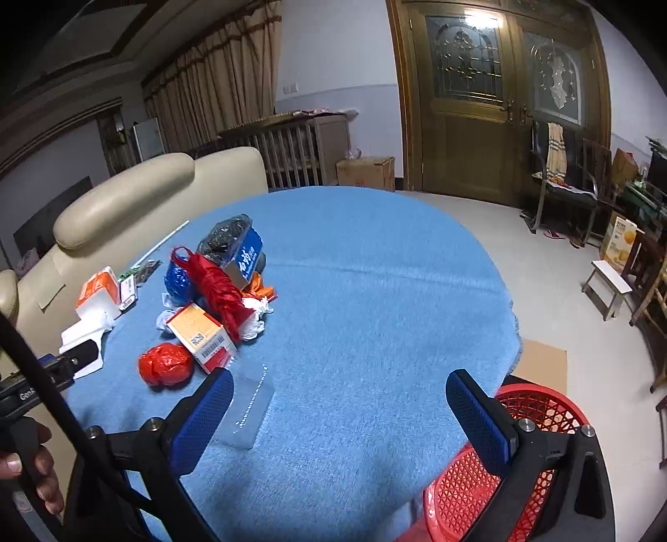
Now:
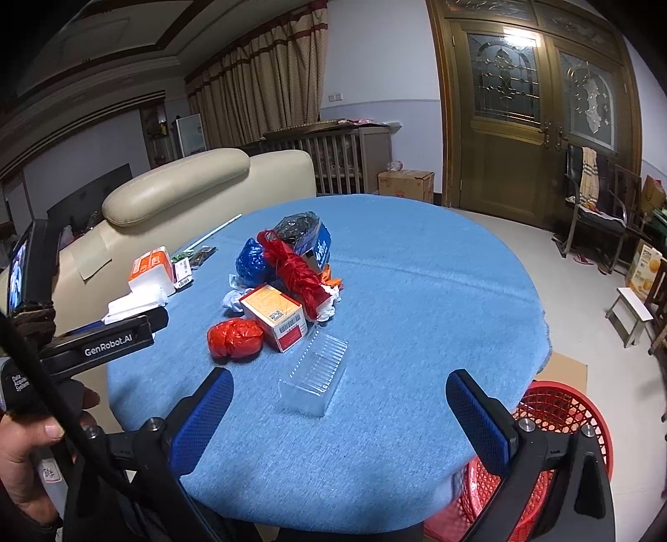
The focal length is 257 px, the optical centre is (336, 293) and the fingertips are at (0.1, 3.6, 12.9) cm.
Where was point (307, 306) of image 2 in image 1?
[228, 326]
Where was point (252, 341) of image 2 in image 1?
[177, 368]
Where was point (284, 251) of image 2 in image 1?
[202, 266]
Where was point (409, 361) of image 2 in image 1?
[346, 379]
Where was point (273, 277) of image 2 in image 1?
[198, 295]
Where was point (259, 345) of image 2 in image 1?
[187, 371]
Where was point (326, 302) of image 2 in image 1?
[250, 318]
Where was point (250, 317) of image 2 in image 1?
[177, 340]
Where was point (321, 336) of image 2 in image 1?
[250, 356]
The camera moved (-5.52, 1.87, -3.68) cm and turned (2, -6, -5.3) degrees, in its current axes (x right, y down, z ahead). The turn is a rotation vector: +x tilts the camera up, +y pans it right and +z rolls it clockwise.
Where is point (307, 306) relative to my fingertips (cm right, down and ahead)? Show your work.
Same point in image 1: (228, 326)
Lens distortion: too large to triangulate
Depth by eye ≈ 29.6 cm
Right of the camera = (x - centre x) · depth / focal length = (307 - 336) · 29.6 / 257 = -3.3 cm
Down from the camera = (y - centre y) · depth / focal length = (306 - 293) · 29.6 / 257 = 1.5 cm
Offset = (right, down, depth) - fingertips = (-3.3, 1.5, 29.6) - (0.1, 3.6, 12.9) = (-3.4, -2.1, 16.7) cm
Is that point where the fingertips would close? no
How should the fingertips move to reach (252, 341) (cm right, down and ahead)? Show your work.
Same point in image 1: (177, 368)
Lens distortion: too large to triangulate
Depth by eye ≈ 27.6 cm
Right of the camera ≈ -9.4 cm
Down from the camera ≈ 5.3 cm
Offset = (right, down, depth) - fingertips = (-9.4, 5.3, 27.6) - (0.1, 3.6, 12.9) = (-9.5, 1.7, 14.7) cm
Is that point where the fingertips would close? no
